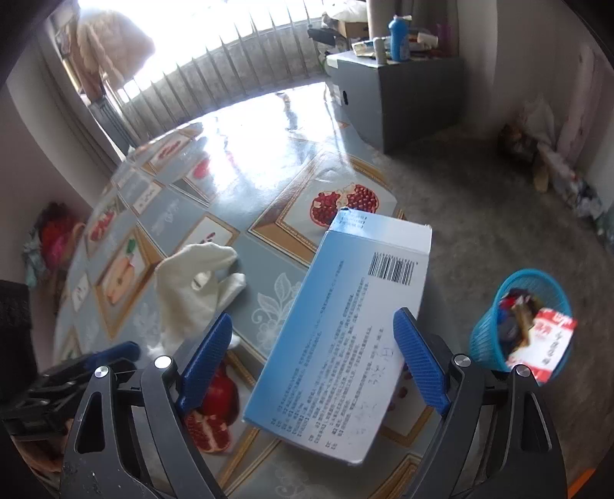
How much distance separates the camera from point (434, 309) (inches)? 5.8
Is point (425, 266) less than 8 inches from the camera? Yes
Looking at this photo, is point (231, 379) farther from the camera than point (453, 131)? No
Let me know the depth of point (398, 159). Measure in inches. 33.9
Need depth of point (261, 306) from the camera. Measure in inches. 6.9
